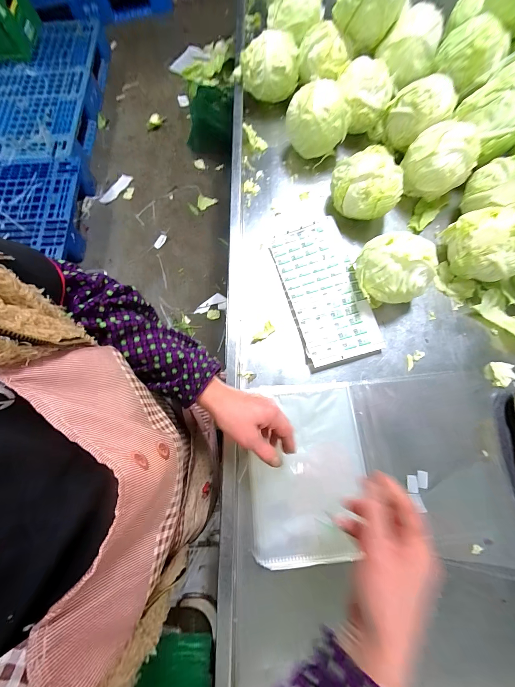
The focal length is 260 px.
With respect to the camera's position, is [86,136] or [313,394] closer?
[313,394]

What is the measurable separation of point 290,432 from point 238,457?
0.124 metres

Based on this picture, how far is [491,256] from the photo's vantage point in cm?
42.9

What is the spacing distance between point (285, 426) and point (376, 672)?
0.207 m

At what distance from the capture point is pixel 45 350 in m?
0.187

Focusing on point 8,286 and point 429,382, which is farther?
point 429,382

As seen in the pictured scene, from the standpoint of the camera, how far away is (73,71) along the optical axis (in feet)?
4.782

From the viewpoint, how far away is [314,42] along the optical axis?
1.884ft

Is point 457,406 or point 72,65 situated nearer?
point 457,406

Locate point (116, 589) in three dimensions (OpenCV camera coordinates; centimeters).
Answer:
(-9.6, 16.8, 17.6)

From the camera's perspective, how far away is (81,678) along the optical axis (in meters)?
0.137

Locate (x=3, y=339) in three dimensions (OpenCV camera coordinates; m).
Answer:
(-0.152, -0.002, 0.155)

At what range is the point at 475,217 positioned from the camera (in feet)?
1.471

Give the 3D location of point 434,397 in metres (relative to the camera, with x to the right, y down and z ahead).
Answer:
(0.304, 0.094, 0.445)

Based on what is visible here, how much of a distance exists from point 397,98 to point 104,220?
1436 millimetres

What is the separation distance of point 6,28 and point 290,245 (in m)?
1.947

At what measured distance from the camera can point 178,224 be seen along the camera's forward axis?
1.434m

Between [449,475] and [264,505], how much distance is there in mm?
300

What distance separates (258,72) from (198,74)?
1717 mm

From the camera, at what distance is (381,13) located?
0.547 metres

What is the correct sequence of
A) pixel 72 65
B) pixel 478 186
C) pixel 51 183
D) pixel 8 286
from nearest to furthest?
pixel 8 286, pixel 478 186, pixel 51 183, pixel 72 65

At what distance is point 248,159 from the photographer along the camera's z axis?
59.3 cm

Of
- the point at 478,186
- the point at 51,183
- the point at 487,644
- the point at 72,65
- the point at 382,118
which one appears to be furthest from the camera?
the point at 72,65
